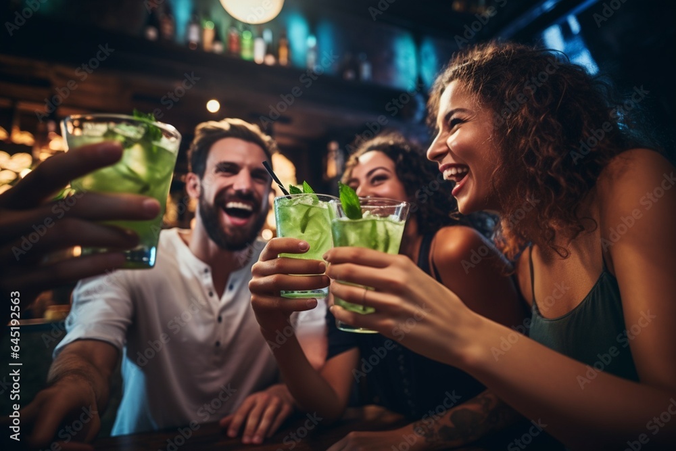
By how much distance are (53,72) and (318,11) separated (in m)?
2.95

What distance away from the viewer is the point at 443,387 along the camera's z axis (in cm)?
168

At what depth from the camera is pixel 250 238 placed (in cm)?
243

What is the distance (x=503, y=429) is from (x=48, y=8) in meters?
4.85

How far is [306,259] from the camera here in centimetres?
121

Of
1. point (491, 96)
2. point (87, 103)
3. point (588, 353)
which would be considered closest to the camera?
point (588, 353)

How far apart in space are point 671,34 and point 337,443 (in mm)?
4171

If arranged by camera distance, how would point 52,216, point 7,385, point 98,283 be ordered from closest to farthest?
1. point 52,216
2. point 98,283
3. point 7,385

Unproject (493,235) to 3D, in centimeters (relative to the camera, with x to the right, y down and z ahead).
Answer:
(88, 6, 210)

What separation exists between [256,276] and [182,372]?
1.25 metres

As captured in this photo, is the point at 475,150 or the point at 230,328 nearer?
the point at 475,150

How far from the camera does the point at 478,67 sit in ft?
5.20

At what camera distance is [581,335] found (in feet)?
4.06

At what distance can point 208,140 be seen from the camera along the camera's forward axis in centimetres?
262

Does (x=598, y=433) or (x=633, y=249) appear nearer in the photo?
(x=598, y=433)

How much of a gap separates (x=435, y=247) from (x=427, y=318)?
3.34 feet

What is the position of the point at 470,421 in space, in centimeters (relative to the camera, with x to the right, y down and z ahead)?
(48, 71, 134)

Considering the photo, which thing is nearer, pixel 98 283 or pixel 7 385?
pixel 98 283

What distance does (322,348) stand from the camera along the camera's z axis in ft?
6.55

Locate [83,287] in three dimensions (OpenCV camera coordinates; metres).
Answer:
(-1.36, 0.33, 1.98)

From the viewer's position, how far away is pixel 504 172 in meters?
1.43

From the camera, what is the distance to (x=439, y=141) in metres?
1.53

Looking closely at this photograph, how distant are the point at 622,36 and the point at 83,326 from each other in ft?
16.0
